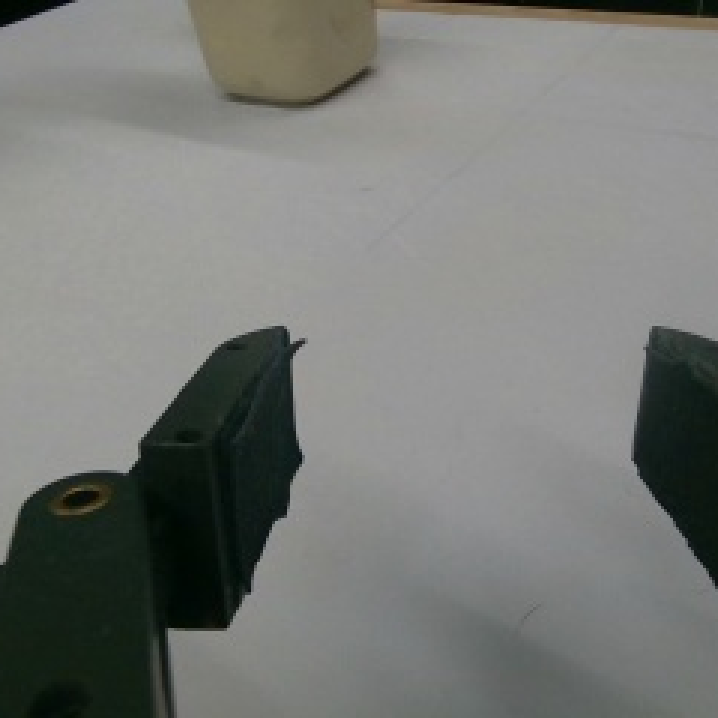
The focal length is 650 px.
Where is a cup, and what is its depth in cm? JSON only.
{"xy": [282, 46], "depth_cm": 32.5}
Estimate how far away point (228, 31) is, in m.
0.333
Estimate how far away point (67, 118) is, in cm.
37.3
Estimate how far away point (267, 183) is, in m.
0.285
